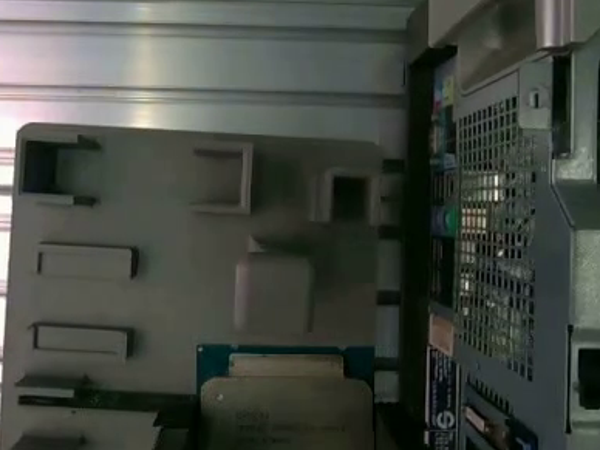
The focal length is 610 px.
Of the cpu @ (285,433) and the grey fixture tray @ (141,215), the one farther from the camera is the grey fixture tray.
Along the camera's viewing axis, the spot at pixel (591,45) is 8.7 inches out.
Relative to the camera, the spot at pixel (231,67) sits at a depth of 14.3 inches.
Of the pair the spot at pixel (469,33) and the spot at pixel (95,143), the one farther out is the spot at pixel (95,143).
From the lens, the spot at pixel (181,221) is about 14.0 inches away.
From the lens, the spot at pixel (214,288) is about 14.2 inches away.
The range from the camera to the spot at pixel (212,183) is 14.1 inches.
